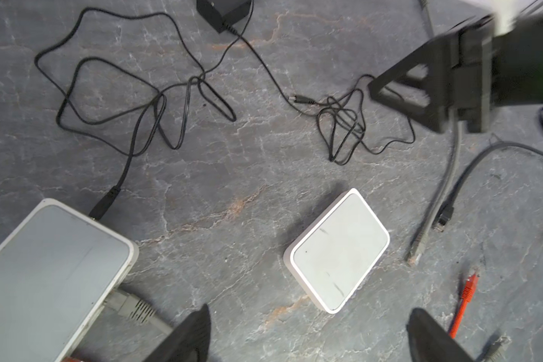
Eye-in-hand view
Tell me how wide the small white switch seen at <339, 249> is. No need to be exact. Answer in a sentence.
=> The span of the small white switch seen at <339, 249> from edge to edge is 3 in.
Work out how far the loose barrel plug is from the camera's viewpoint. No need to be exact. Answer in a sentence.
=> Relative to the camera, the loose barrel plug sits at a depth of 12 in.
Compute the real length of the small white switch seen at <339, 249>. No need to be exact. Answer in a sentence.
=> The actual length of the small white switch seen at <339, 249> is close to 4 in.
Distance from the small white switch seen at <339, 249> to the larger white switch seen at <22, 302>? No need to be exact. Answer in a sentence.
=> Taking depth into account, the larger white switch seen at <22, 302> and the small white switch seen at <339, 249> are 9 in apart.
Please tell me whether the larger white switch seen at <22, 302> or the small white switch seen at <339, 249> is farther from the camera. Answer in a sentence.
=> When the larger white switch seen at <22, 302> and the small white switch seen at <339, 249> are compared by camera distance, the farther is the small white switch.
